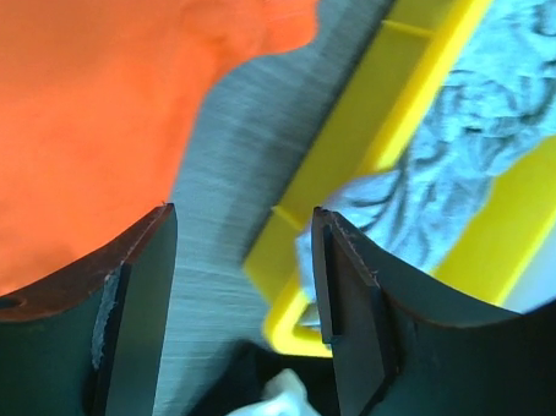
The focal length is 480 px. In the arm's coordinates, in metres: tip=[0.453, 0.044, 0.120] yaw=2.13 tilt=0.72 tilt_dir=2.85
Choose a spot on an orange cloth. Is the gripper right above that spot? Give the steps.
Orange cloth: pixel (55, 15)
Spot straight below the gripper: (145, 136)
Error right in the image ≈ -0.032 m
Error up in the image ≈ 0.055 m
Image right, in the arm's axes = (cos(yaw), sin(yaw)) = (cos(2.13), sin(2.13)) = (-0.531, 0.848)
Image up, in the arm's axes = (-sin(yaw), cos(yaw)) = (-0.848, -0.531)
Move = error right * image right + error up * image up = -0.032 * (-0.531, 0.848) + 0.055 * (-0.848, -0.531) = (-0.030, -0.056) m
New position = tip + move = (0.453, 0.044) + (-0.030, -0.056) = (0.423, -0.012) m
Distance to move = sqrt((-0.030)^2 + (-0.056)^2) = 0.064 m
Lined up (within 0.02 m)? 0.064 >= 0.02, so no
